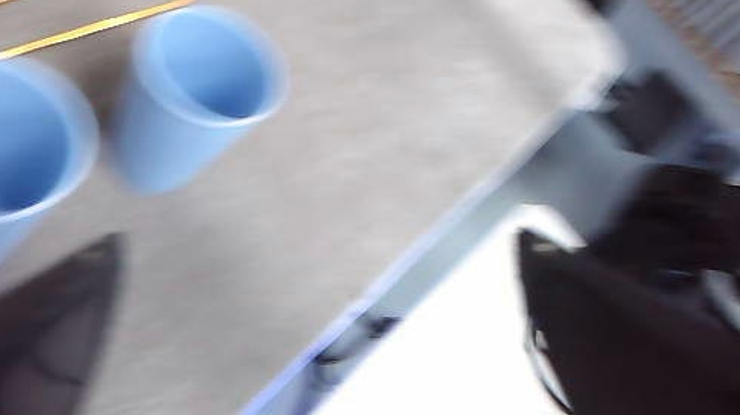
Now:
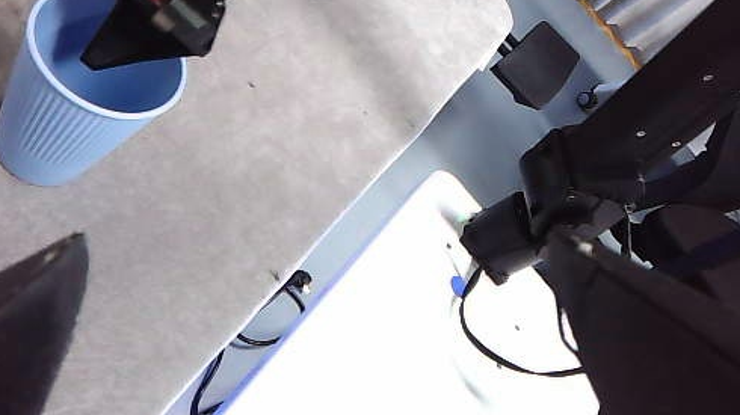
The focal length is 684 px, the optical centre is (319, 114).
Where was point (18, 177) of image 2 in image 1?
[128, 182]
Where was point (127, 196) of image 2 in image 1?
[222, 208]
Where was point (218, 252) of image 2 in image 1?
[303, 267]
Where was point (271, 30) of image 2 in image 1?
[365, 62]
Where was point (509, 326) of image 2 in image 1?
hidden
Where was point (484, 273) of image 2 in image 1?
hidden
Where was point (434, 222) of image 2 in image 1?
hidden
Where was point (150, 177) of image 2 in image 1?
[244, 191]
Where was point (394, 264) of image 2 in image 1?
[479, 296]
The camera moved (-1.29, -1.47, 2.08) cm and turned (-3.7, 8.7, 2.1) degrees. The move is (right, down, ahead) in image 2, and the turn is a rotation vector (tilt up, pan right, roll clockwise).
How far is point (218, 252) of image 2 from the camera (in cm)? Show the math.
In image 1: (303, 267)
Lens distortion: small
Without the rotation = (303, 267) rotated by (3.7, -8.7, -2.1) degrees = (204, 225)
Parallax in y = 225 - 252 = -27 px
Pixels from centre = 225 - 114 = 111 px
Depth = (focal length · move down - pixels from centre · move ahead) / parallax = (684 · (-1.47) - 111 · 2.08) / (-27) = (-1005.48 - 230.88) / (-27) = -1236.36 / (-27) = 45.8 cm
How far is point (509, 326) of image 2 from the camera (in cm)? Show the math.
In image 1: hidden, so can't triangulate
Estimated depth ≈ 59.3 cm
